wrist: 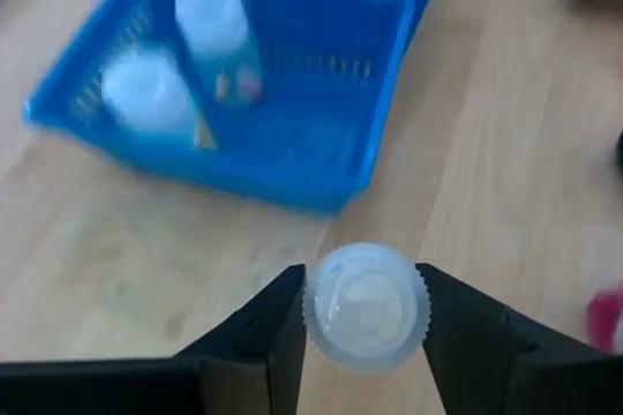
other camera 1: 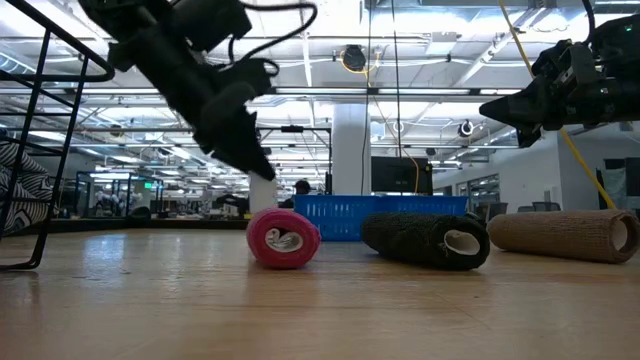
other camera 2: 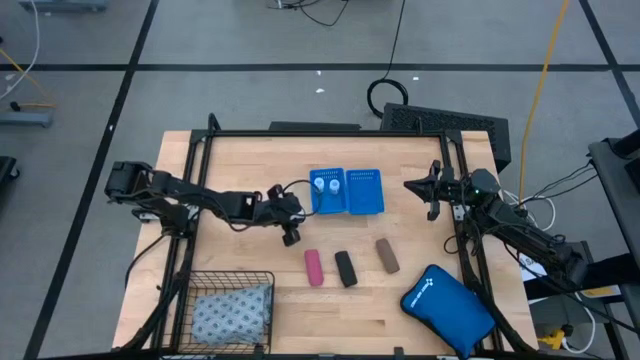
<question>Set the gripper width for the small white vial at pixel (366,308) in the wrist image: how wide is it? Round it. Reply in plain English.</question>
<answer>roughly 3 cm</answer>
